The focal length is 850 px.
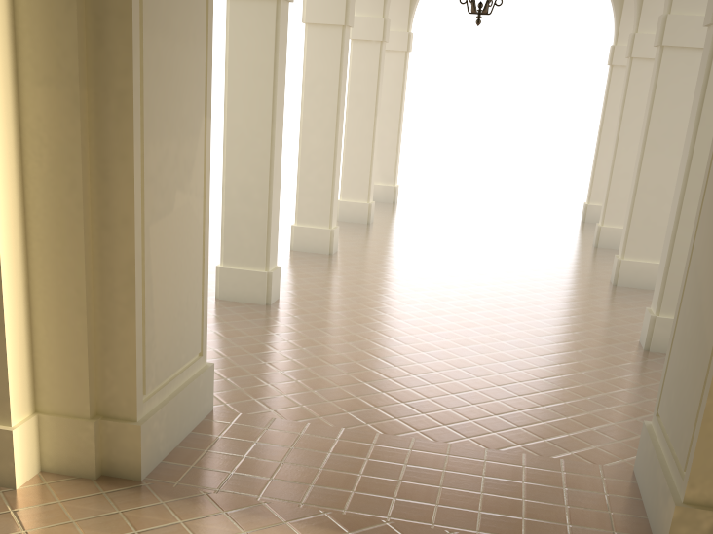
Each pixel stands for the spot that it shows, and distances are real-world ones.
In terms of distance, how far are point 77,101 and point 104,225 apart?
0.76 m

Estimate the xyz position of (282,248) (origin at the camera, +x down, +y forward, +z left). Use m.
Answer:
(-0.30, 14.86, 1.26)

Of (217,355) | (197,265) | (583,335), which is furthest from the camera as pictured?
(583,335)

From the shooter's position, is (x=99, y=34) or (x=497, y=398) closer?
(x=99, y=34)

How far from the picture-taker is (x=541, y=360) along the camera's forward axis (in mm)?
9445

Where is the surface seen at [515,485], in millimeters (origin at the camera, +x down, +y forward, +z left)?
(1615, 6188, -1185)

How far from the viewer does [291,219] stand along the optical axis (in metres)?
18.2

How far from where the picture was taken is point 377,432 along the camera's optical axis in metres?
7.01

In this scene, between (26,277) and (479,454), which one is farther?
(479,454)

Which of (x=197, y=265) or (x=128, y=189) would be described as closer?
(x=128, y=189)

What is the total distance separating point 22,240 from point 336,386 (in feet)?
11.4

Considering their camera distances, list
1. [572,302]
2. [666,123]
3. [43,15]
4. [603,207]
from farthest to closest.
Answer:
1. [603,207]
2. [666,123]
3. [572,302]
4. [43,15]

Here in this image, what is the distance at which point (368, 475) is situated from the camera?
243 inches

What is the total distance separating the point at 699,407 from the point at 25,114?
4.49 metres

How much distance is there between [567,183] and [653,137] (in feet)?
59.7

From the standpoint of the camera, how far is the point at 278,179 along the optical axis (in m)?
10.9

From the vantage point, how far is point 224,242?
35.8ft

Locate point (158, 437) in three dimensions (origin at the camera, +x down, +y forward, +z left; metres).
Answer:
(1.22, 6.02, 1.43)

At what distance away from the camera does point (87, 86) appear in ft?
17.6

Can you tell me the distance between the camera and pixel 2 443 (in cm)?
546

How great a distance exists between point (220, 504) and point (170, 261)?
1776mm

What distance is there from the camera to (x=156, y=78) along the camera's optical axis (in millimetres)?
5652

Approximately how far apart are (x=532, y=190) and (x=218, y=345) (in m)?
20.5
